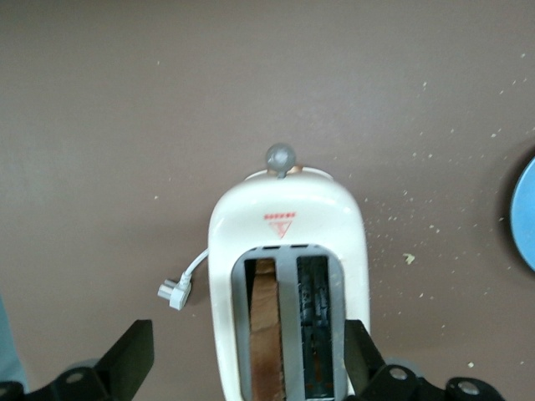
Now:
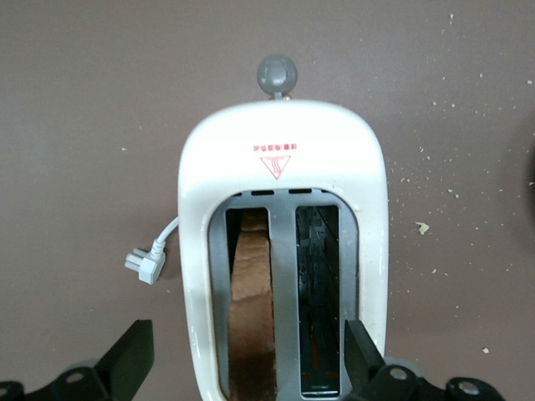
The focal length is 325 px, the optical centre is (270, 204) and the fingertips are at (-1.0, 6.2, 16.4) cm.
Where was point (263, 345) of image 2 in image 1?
[274, 362]
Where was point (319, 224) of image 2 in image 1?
[315, 267]
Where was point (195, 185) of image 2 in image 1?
[221, 243]
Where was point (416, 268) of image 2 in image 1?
[405, 293]
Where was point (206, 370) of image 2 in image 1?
[231, 383]
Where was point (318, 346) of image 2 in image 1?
[319, 361]
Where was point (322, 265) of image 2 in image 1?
[319, 297]
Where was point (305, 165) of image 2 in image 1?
[302, 228]
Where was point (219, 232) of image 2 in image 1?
[239, 276]
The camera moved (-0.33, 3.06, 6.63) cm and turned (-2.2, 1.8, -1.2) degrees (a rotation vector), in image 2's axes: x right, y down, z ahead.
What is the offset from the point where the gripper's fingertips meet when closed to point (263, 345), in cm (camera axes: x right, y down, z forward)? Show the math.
Same point in image 1: (274, 362)
Lens distortion: small
With the camera's turn undone = (274, 362) rotated by (2.2, -1.8, 1.2) degrees = (261, 347)
Parallax in x = 261 - 263 = -2 px, too small to triangulate
Estimated depth ≈ 13.0 cm
Right of the camera = (x - centre x) * depth / focal length = (263 - 270) * 13.0 / 325 = -0.3 cm
Down from the camera = (y - centre y) * depth / focal length = (345 - 204) * 13.0 / 325 = 5.6 cm
Offset = (right, down, depth) - fingertips = (-0.3, 5.6, 13.0) - (-1.0, 6.2, 16.4) = (0.7, -0.6, -3.4) cm
Between the fingers? maybe
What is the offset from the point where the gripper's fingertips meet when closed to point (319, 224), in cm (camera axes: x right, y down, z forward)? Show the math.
Same point in image 1: (315, 267)
Lens distortion: small
With the camera's turn undone = (315, 267) rotated by (2.2, -1.8, 1.2) degrees = (303, 255)
Parallax in y = 255 - 224 = 31 px
Pixels from centre = 255 - 204 = 51 px
Depth = (focal length * move down - pixels from centre * move ahead) / parallax = (325 * 3.06 - 51 * 6.63) / 31 = (994.5 - 338.13) / 31 = 656.37 / 31 = 21.2 cm
Right of the camera = (x - centre x) * depth / focal length = (319 - 270) * 21.2 / 325 = 3.2 cm
Down from the camera = (y - centre y) * depth / focal length = (224 - 204) * 21.2 / 325 = 1.3 cm
Offset = (right, down, depth) - fingertips = (3.2, 1.3, 21.2) - (-1.0, 6.2, 16.4) = (4.2, -4.9, 4.8) cm
Between the fingers? no
